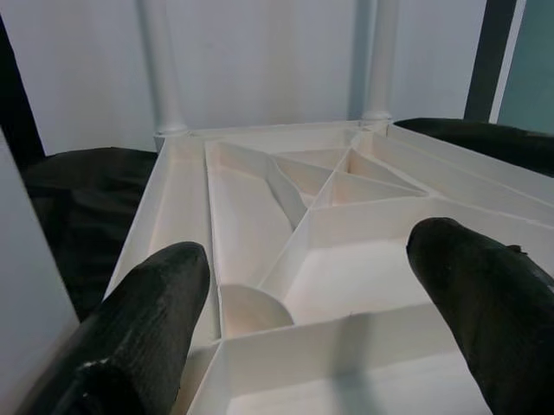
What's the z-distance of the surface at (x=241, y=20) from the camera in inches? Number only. 20.4
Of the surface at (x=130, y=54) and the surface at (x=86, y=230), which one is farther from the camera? surface at (x=130, y=54)
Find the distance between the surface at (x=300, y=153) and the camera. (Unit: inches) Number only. 15.8
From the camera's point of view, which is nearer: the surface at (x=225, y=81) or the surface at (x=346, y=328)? surface at (x=346, y=328)
